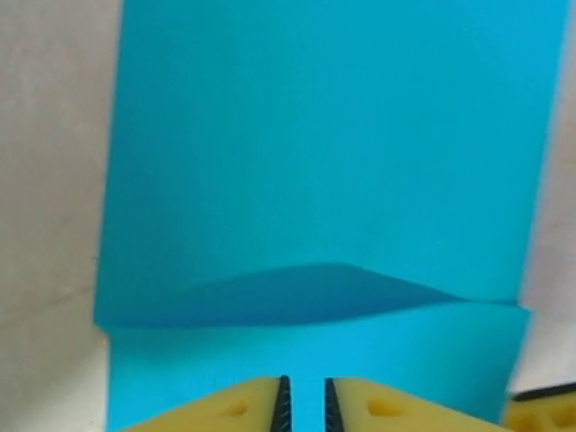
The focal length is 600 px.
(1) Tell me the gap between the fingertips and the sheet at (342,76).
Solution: 6.0 centimetres
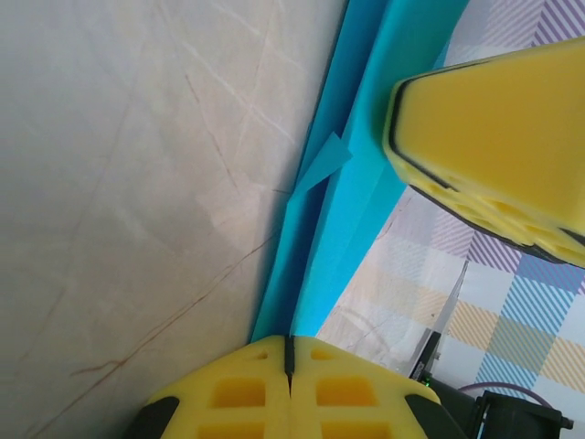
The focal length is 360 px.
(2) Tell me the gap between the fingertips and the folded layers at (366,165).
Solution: 5.3 centimetres
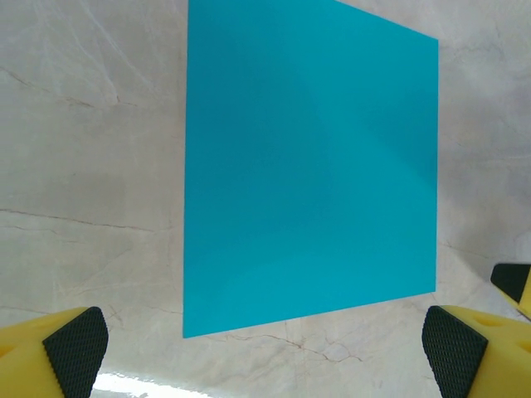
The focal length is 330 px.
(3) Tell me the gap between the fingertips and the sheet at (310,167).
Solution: 11.5 centimetres
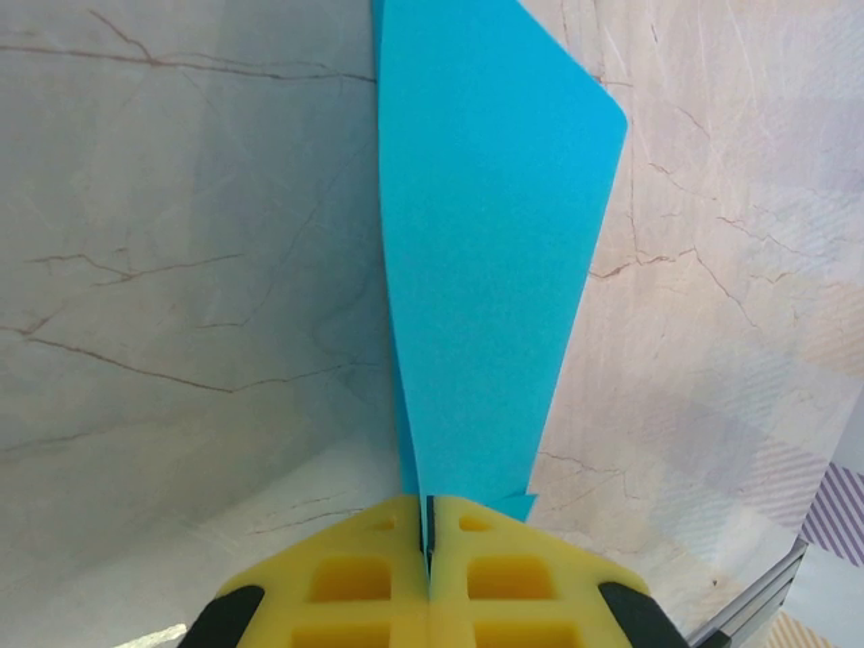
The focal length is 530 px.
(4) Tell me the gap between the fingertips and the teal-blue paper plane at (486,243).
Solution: 5.9 centimetres
